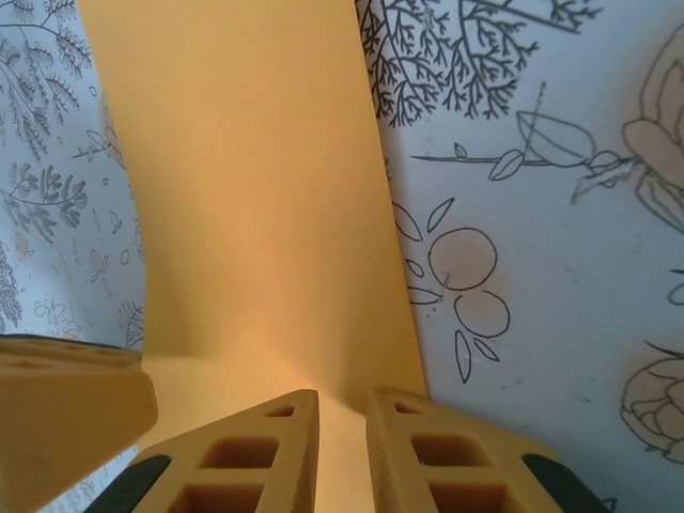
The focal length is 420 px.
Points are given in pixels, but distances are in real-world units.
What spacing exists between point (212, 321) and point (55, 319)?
0.145m

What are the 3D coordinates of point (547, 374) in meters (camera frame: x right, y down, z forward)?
(0.034, 0.020, 0.069)

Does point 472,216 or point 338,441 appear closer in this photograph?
point 472,216

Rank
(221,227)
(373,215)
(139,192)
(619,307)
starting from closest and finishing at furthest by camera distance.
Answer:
(619,307)
(373,215)
(221,227)
(139,192)

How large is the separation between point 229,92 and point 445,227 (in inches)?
2.37

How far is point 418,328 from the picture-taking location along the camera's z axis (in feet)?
0.270

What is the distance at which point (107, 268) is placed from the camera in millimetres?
163

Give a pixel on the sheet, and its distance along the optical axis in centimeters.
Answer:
(246,192), 10.2 centimeters

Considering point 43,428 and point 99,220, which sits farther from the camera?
point 99,220

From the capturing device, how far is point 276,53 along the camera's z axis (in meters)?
0.087

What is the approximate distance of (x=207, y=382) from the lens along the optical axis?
0.130 meters

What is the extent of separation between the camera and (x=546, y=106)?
61mm

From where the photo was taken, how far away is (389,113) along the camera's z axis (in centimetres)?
7.6

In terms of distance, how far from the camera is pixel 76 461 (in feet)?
0.321

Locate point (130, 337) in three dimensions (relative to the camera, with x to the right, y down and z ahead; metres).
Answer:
(-0.083, 0.032, 0.164)

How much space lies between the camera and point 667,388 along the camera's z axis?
59mm

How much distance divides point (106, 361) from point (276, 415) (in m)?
0.086

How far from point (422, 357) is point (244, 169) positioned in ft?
0.193
